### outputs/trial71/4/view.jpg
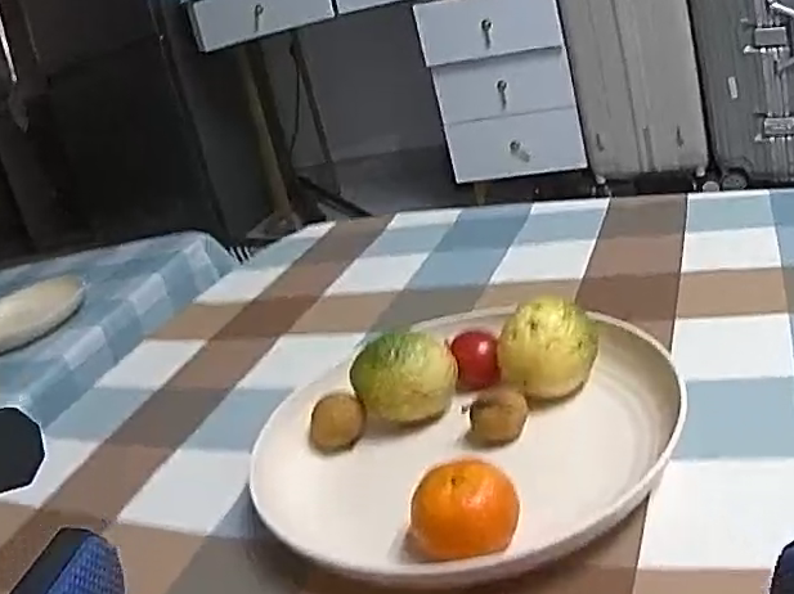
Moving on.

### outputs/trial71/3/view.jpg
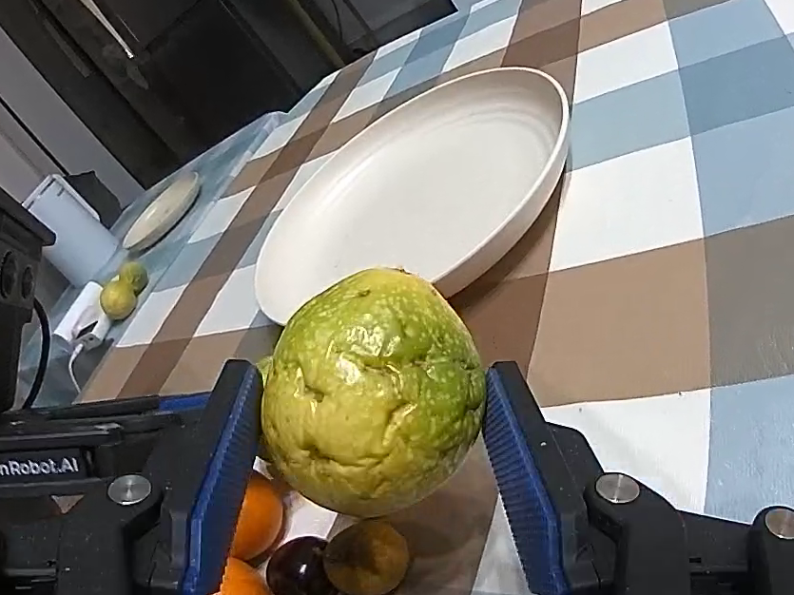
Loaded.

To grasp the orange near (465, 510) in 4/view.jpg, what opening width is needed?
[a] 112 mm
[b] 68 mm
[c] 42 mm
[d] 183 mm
c
